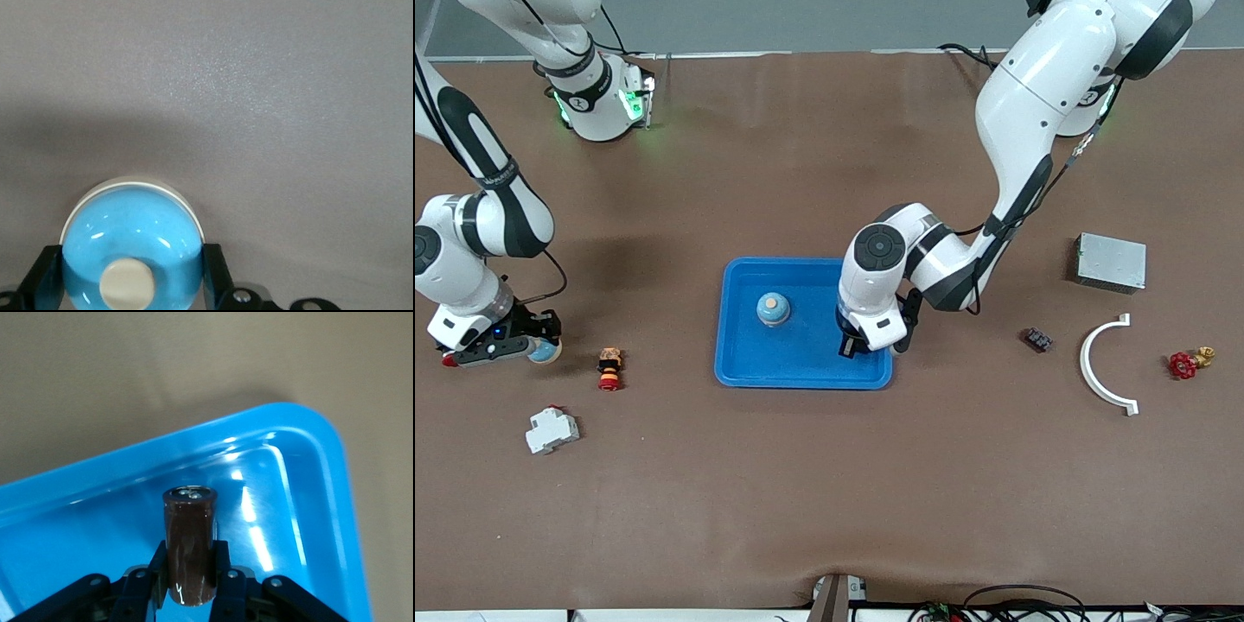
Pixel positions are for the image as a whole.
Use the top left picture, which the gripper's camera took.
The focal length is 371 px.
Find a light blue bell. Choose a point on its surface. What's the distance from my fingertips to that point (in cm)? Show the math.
Where the fingertips would meet: at (131, 261), depth ≈ 16.4 cm
Light blue bell: at (131, 264), depth ≈ 13.0 cm
Ahead = object depth - fingertip depth = 13.0 - 16.4 = -3.4 cm
Right of the fingertips ≈ 0.2 cm
Down from the fingertips ≈ -1.1 cm
Total distance = √(ahead² + right² + down²) = √((-3.4)² + 0.2² + (-1.1)²) = 3.6 cm
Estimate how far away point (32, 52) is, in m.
0.16
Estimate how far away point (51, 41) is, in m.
0.16
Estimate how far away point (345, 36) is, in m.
0.17
